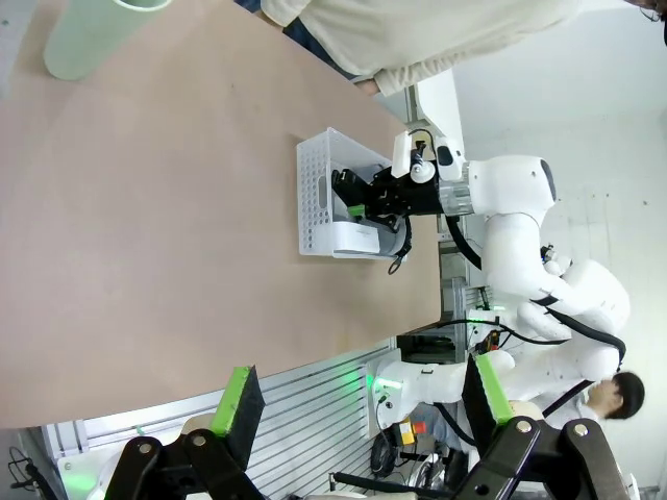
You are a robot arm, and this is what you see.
Depth to pixel [628, 148], please. Give it in meters. Use a full sentence.
Measured from the camera, pixel [628, 148] is 2.61 metres away.
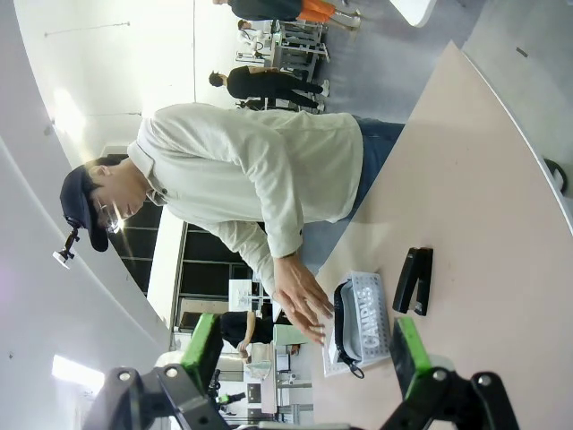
Depth to pixel [28, 279], please. Give it in meters. Use a full sentence.
Measured from the camera, pixel [28, 279] is 1.70 metres away.
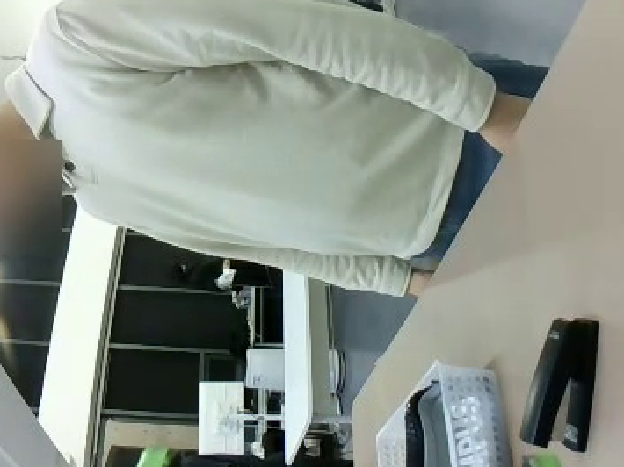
Depth to pixel [21, 445], please. Give it in meters. Use a full sentence.
Measured from the camera, pixel [21, 445] is 3.65 metres away.
